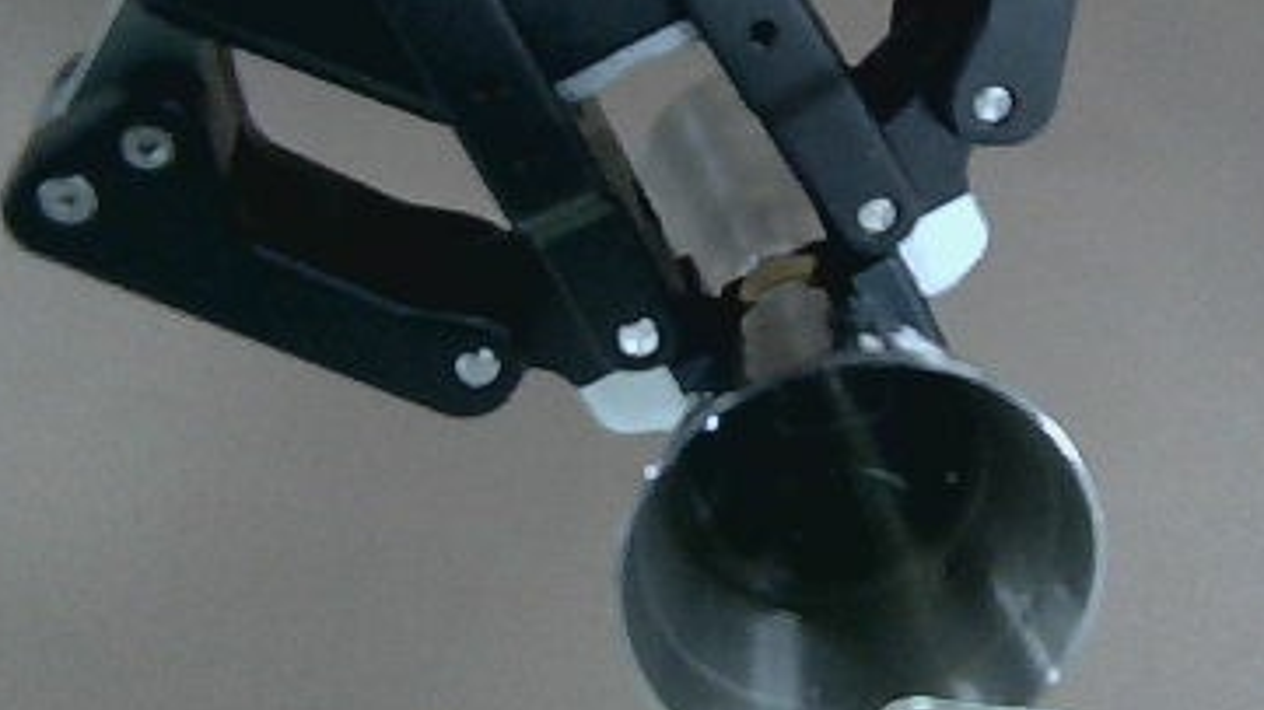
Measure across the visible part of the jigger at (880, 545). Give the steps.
True span ~ 4.6 cm
Endpoints: (626, 629), (1085, 479)
Span in the image = sqrt((1085 - 626)**2 + (629 - 479)**2) = 483 px
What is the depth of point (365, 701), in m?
0.367
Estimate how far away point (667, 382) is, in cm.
19.8
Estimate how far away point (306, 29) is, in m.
0.165
